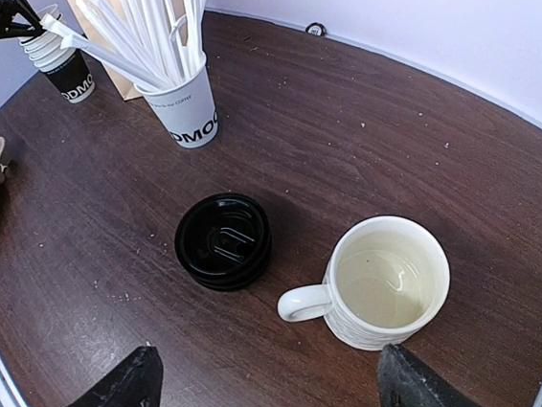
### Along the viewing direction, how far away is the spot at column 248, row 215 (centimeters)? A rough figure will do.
31

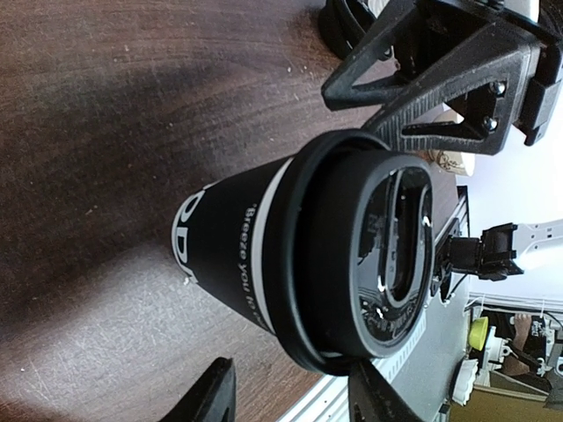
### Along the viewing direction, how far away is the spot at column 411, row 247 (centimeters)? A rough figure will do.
10

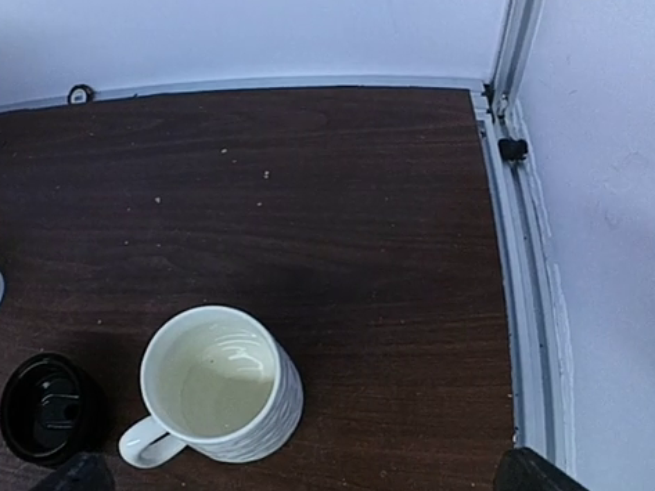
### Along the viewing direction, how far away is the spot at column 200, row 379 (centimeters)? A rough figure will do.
33

